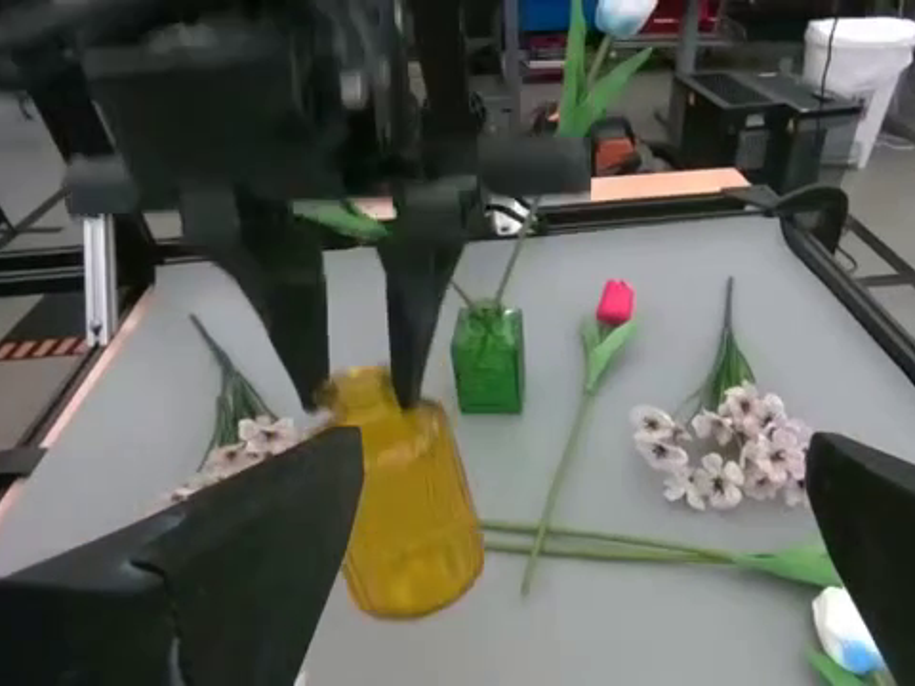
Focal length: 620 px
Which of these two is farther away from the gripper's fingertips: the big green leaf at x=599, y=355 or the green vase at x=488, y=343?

the big green leaf

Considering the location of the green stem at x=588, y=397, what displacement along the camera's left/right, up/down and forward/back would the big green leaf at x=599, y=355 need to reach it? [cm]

1.2 cm to the left; 3.4 cm down; 2.3 cm back

